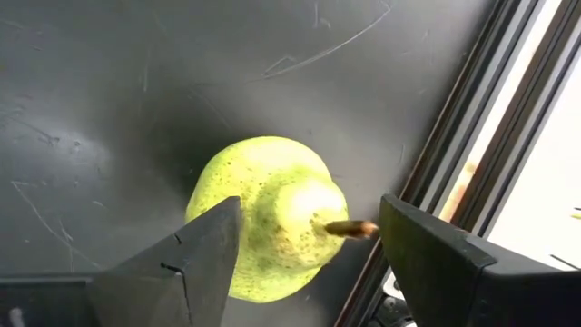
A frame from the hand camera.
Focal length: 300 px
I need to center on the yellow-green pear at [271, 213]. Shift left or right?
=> Left
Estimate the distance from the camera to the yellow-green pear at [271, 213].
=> 9.9 cm
